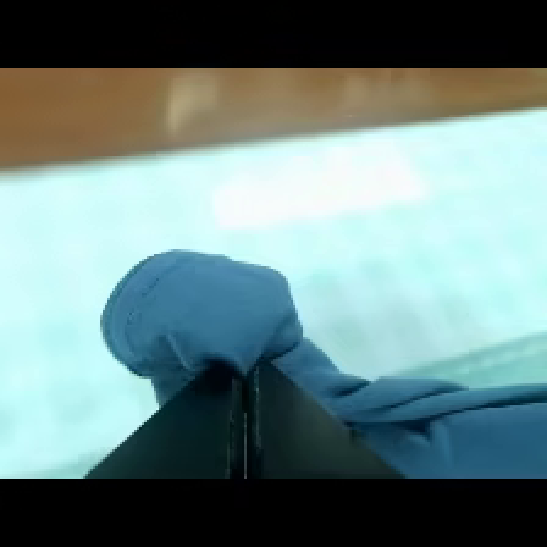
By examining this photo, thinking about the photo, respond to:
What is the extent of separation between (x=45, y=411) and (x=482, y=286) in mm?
539

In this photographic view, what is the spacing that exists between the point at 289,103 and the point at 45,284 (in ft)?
1.397

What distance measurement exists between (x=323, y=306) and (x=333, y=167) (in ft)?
0.736

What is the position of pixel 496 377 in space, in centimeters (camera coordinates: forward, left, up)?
(68.2, -28.1, -11.0)

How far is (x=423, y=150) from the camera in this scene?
865 millimetres

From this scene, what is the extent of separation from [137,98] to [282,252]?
275 mm

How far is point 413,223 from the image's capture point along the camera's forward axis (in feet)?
2.573

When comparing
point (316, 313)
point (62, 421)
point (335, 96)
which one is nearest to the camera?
point (62, 421)

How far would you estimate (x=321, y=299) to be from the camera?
0.689 meters

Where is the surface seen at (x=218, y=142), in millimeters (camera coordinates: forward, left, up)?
(782, 48, 187)

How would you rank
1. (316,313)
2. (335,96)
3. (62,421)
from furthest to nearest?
1. (335,96)
2. (316,313)
3. (62,421)

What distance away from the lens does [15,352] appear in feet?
1.883

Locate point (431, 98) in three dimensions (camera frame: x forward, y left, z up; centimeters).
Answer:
(91.4, -27.4, 28.7)

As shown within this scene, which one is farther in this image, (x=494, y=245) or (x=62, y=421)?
(x=494, y=245)

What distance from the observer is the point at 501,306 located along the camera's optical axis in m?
0.739

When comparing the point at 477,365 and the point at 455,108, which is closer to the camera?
the point at 477,365

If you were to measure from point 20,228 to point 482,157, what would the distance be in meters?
0.659

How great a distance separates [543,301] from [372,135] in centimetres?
32.8

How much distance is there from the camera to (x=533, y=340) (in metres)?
0.721

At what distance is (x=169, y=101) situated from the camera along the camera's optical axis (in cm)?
76.7

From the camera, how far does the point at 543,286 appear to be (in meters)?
0.772

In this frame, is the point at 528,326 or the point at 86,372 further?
the point at 528,326

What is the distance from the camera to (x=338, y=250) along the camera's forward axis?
0.732 metres
